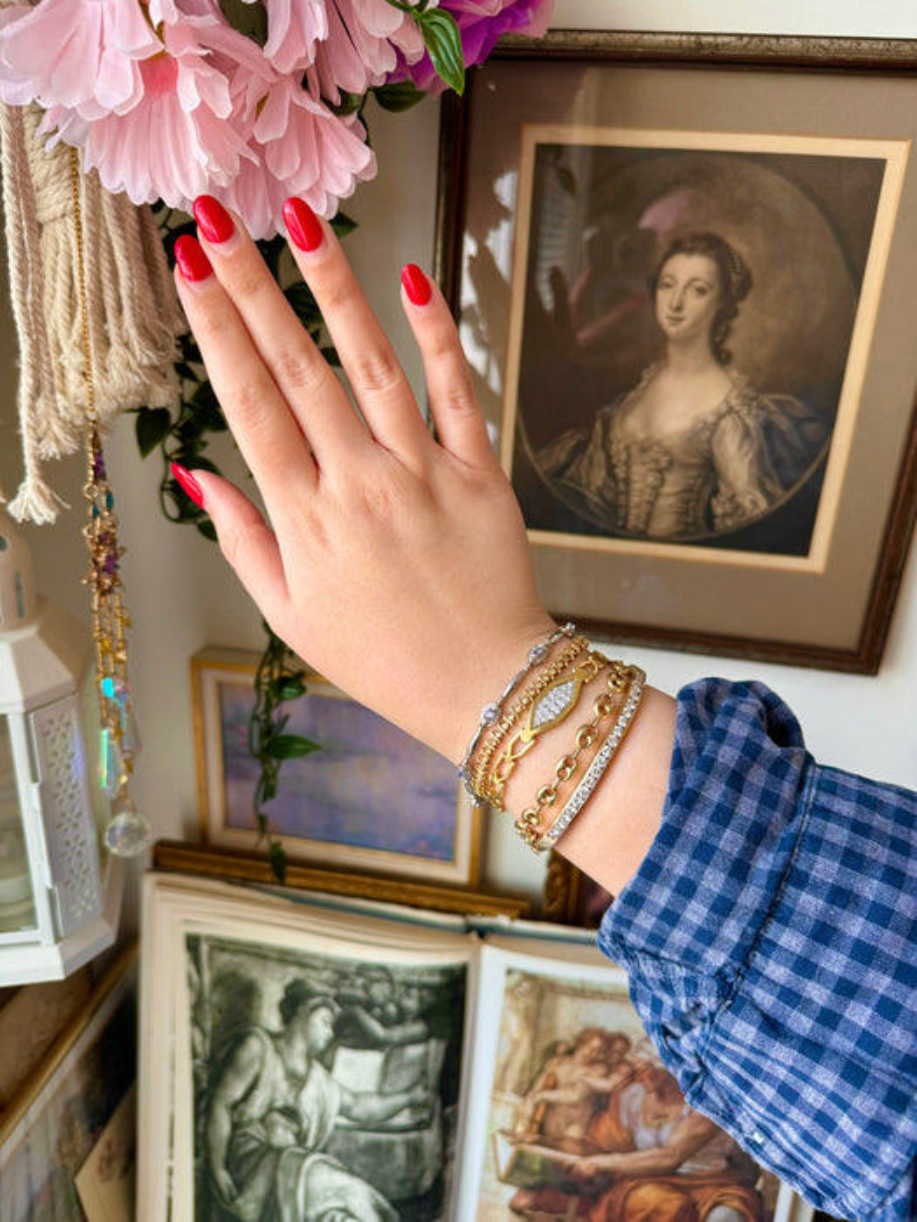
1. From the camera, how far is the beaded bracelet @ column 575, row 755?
369 mm
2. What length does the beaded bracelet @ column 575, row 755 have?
63 mm
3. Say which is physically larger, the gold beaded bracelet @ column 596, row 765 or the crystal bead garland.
the crystal bead garland
